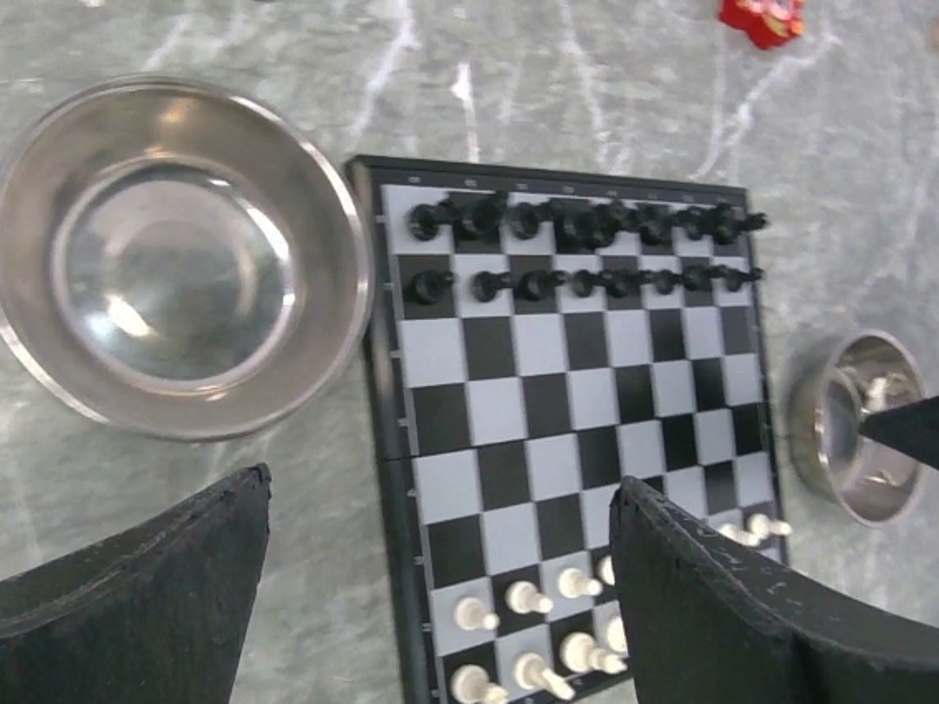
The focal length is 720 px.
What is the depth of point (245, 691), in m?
0.307
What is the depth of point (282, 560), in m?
0.318
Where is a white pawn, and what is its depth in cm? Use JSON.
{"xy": [471, 688], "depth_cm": 34.0}
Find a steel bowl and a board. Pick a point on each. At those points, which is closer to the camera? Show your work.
Steel bowl: pixel (173, 236), depth ≈ 29.8 cm
Board: pixel (558, 393), depth ≈ 38.1 cm
Compare the depths: 29.8 < 38.1
Closer to the camera: steel bowl
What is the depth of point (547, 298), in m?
0.380
